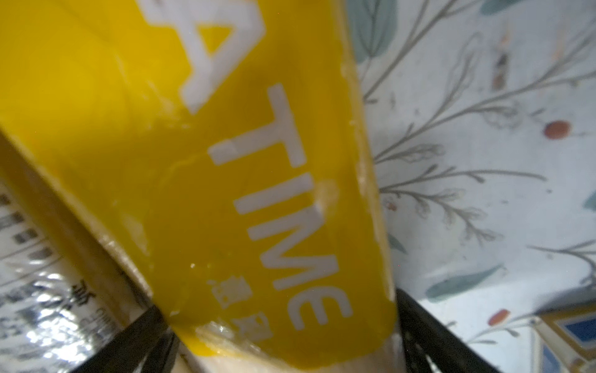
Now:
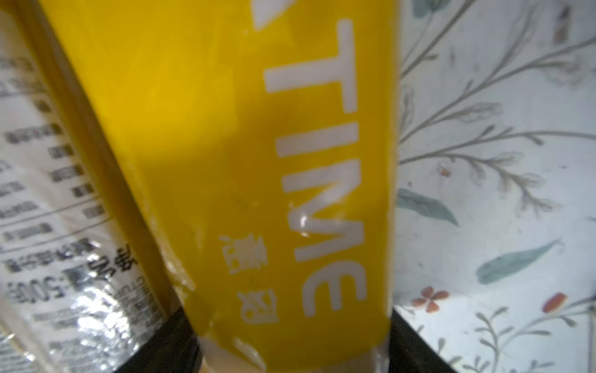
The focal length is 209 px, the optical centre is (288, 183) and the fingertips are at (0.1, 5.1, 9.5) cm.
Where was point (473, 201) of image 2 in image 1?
[419, 232]
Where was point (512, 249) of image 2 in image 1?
[458, 273]
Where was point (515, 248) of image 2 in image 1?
[461, 272]
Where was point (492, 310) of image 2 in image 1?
[442, 323]
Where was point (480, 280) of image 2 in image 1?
[429, 299]
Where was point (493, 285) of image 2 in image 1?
[442, 303]
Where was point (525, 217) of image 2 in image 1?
[469, 245]
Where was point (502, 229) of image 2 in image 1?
[448, 255]
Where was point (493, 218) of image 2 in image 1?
[439, 247]
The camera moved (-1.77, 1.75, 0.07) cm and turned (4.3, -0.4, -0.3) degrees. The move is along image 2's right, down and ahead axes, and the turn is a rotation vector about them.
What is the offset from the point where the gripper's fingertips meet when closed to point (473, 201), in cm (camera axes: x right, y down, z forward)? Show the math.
Match in image 1: (419, 232)
Lens distortion: small
With the camera's turn undone = (419, 232) rotated by (-4.3, 0.4, 0.3) degrees = (424, 250)
Shift in x = 424 - 473 = -49 px
Pixels from centre = 424 - 288 = 136 px
Depth = (focal length · move right - pixels from centre · move ahead) / shift = (209 · (-1.77) - 136 · 0.07) / (-49) = (-369.93 - 9.52) / (-49) = -379.45 / (-49) = 7.7 cm
Right of the camera = (x - centre x) · depth / focal length = (473 - 288) · 7.7 / 209 = 6.8 cm
Down from the camera = (y - centre y) · depth / focal length = (201 - 183) · 7.7 / 209 = 0.7 cm
Offset = (right, down, depth) - fingertips = (6.8, 0.7, 7.7) - (0.1, 5.1, 9.5) = (6.7, -4.4, -1.8) cm
Would closing now pinch that exact spot? no
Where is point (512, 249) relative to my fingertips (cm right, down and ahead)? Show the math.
Match in image 1: (458, 273)
Lens distortion: small
With the camera's turn undone = (458, 273) rotated by (-4.3, 0.4, 0.3) degrees = (466, 294)
Shift in x = 466 - 512 = -46 px
Pixels from centre = 466 - 288 = 178 px
Depth = (focal length · move right - pixels from centre · move ahead) / shift = (209 · (-1.77) - 178 · 0.07) / (-46) = (-369.93 - 12.46) / (-46) = -382.39 / (-46) = 8.3 cm
Right of the camera = (x - centre x) · depth / focal length = (512 - 288) · 8.3 / 209 = 8.9 cm
Down from the camera = (y - centre y) · depth / focal length = (249 - 183) · 8.3 / 209 = 2.6 cm
Offset = (right, down, depth) - fingertips = (8.9, 2.6, 8.3) - (0.1, 5.1, 9.5) = (8.8, -2.5, -1.2) cm
Would closing now pinch that exact spot? no
